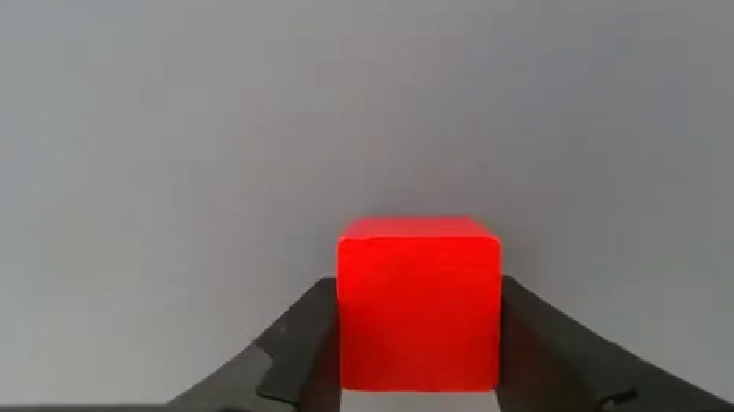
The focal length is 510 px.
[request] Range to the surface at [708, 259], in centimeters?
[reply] 12.0 cm
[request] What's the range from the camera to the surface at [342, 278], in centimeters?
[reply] 9.4 cm
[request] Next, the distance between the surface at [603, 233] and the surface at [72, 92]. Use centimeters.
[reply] 14.1 cm
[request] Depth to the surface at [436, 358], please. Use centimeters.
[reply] 9.3 cm
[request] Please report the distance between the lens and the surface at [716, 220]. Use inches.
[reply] 4.7 in
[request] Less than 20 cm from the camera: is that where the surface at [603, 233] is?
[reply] yes
